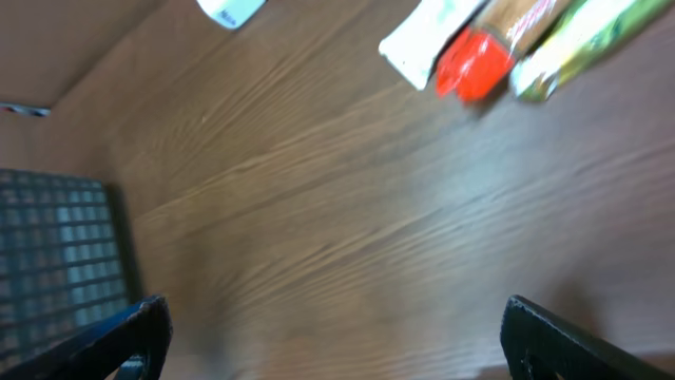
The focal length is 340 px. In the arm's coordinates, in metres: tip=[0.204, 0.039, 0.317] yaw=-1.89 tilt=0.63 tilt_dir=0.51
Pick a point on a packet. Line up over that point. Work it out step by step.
Packet: at (496, 41)
Spot straight below the gripper: (473, 214)
Offset right in the image ≈ 0.024 m
Offset up in the image ≈ 0.168 m
Image right, in the arm's axes = (cos(yaw), sin(yaw)) = (cos(-1.89), sin(-1.89)) = (-0.314, -0.949)
Image up, in the arm's axes = (-sin(yaw), cos(yaw)) = (0.949, -0.314)
Move = offset right × image right + offset up × image up = 0.024 × (-0.314, -0.949) + 0.168 × (0.949, -0.314) = (0.152, -0.076) m
New position = tip + move = (0.204, 0.039) + (0.152, -0.076) = (0.356, -0.037) m
Length of the move = √(0.152² + (-0.076)²) = 0.170 m
Lined up before the move (within 0.02 m)? 0.170 ≥ 0.02, so no
